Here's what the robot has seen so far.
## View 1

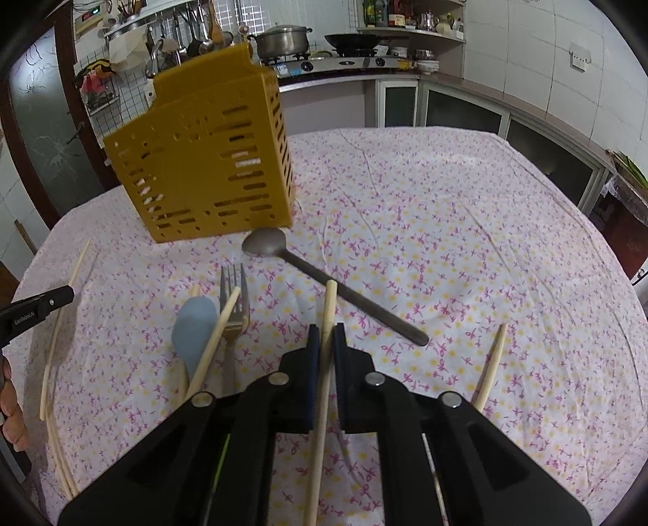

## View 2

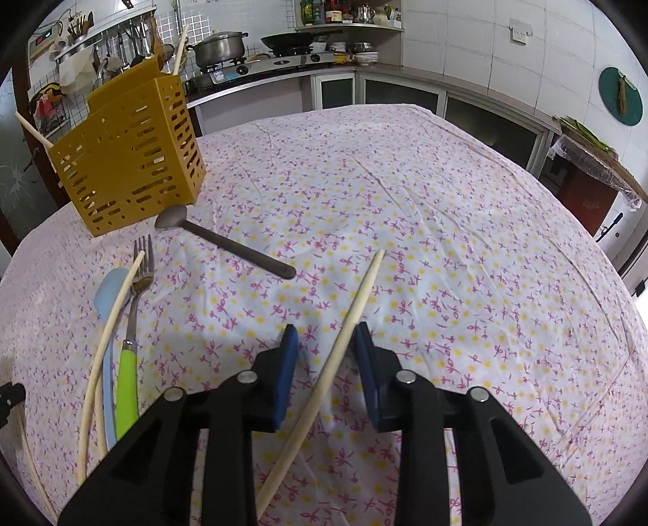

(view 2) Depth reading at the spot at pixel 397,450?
Depth: 8.4 cm.

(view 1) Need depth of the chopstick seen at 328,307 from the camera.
Close to 13.5 cm.

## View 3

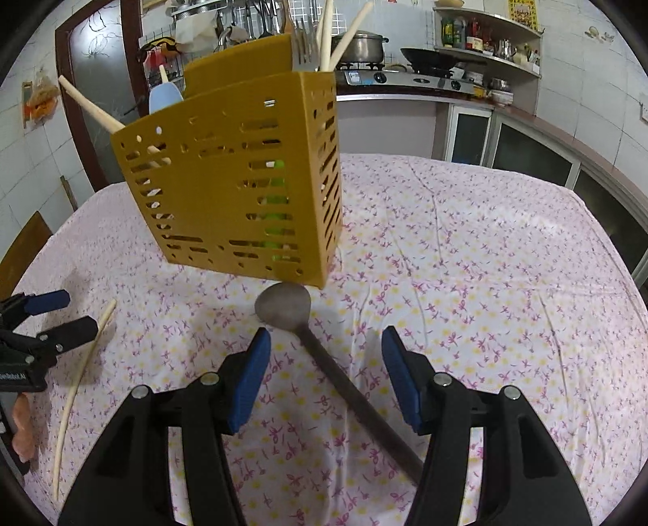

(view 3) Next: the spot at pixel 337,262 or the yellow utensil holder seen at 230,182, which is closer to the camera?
The yellow utensil holder seen at 230,182, by the look of it.

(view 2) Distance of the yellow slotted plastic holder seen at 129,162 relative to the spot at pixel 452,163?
Close to 33.1 cm.

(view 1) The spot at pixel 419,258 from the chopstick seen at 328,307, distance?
Just about 8.8 cm.

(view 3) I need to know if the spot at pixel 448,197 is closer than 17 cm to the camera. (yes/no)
No

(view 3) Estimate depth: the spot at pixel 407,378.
Roughly 7.9 cm.

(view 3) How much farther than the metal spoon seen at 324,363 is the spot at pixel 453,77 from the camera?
94.8 cm behind.

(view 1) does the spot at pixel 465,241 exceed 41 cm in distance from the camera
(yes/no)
No

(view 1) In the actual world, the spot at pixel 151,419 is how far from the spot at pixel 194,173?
approx 18.6 cm

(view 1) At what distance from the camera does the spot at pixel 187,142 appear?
I'd say 14.9 cm.

